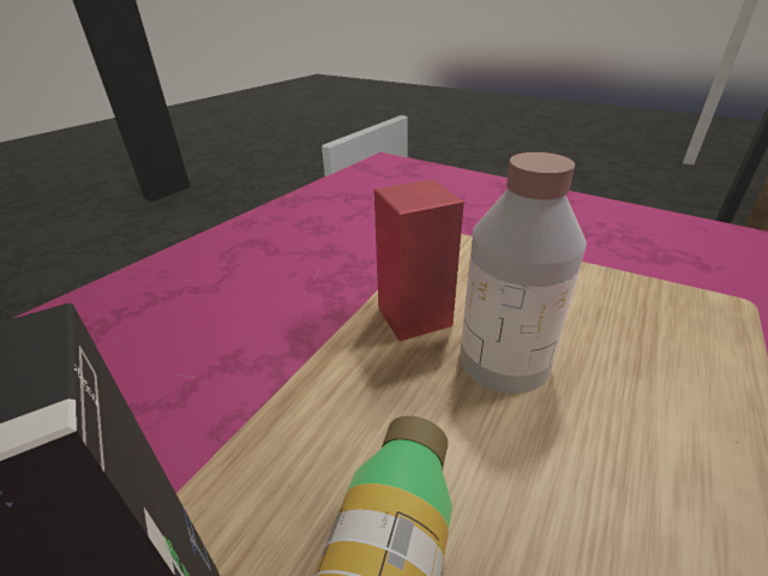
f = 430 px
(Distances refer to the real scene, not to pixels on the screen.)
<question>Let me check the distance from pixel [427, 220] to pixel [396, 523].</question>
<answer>161 millimeters</answer>
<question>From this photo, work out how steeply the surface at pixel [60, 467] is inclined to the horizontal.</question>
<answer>90 deg</answer>
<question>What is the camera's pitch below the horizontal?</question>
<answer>35 deg</answer>
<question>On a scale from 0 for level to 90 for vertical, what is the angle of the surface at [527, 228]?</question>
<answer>58 deg</answer>
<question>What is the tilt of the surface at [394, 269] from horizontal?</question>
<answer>90 deg</answer>
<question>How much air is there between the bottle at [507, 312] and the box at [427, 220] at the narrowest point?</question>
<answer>16 millimeters</answer>
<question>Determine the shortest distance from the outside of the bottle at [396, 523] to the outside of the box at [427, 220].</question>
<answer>89 millimeters</answer>
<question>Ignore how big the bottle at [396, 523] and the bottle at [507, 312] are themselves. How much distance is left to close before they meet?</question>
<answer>64 millimeters</answer>
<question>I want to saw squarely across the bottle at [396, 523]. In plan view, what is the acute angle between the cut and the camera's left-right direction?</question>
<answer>18 deg</answer>
